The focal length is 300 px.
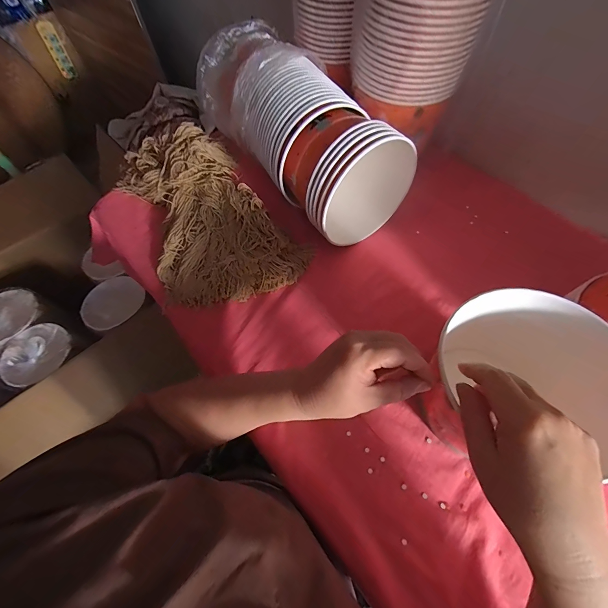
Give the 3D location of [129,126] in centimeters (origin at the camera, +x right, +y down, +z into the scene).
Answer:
(-58.4, -59.8, 101.5)

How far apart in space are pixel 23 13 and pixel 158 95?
131.3 cm

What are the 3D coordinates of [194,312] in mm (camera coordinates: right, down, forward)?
(-162, 13, 446)

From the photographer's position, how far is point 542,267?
42.7cm

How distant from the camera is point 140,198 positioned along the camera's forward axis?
0.553 metres

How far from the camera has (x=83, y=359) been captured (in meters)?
0.745

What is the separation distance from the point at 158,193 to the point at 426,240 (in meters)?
0.463

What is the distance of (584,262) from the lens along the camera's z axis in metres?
0.413

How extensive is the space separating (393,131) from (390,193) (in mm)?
99

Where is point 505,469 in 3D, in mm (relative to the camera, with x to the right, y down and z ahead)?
(130, 107, 194)

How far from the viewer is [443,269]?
0.469 metres

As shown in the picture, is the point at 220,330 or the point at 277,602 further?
the point at 220,330

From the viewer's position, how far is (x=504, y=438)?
19.9 centimetres

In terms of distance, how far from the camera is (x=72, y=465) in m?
0.227

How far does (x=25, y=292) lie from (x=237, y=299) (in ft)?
2.620

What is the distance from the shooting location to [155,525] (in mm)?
207

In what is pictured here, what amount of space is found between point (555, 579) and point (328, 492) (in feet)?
0.684

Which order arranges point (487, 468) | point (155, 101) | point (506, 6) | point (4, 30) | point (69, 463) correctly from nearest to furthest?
point (487, 468)
point (69, 463)
point (506, 6)
point (155, 101)
point (4, 30)

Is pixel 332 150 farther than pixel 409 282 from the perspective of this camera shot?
No

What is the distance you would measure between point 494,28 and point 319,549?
0.671 m

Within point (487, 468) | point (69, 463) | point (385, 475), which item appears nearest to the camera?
point (487, 468)

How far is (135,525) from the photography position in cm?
20.1
